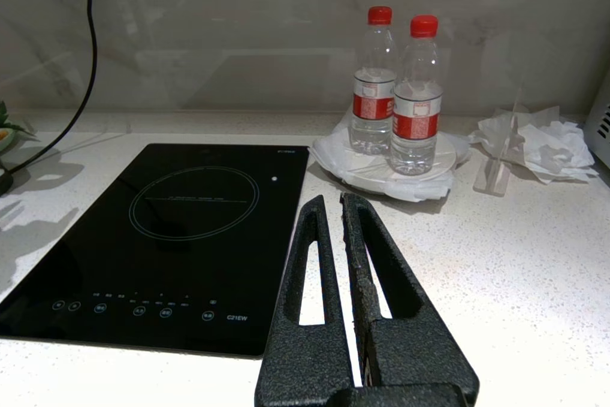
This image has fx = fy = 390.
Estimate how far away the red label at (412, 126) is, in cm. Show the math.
Real size: about 5.6 cm
Endpoints: (393, 126), (436, 126)
Size in the image = 436 - 393 = 43 px
Distance = focal length * real size / size in the image = 390 * 5.6 / 43 = 50.8 cm
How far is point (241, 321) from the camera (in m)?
0.388
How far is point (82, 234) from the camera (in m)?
0.506
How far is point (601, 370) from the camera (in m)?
0.339
